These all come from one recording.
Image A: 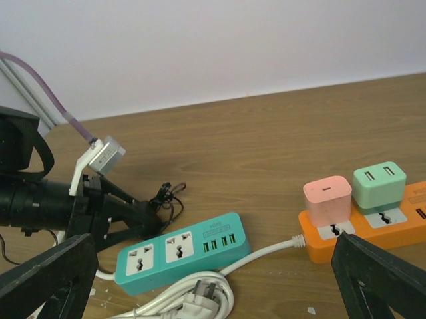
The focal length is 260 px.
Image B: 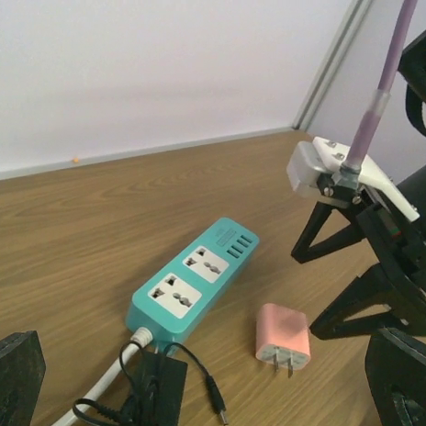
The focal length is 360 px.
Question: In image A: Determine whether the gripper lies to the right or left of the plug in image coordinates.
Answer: left

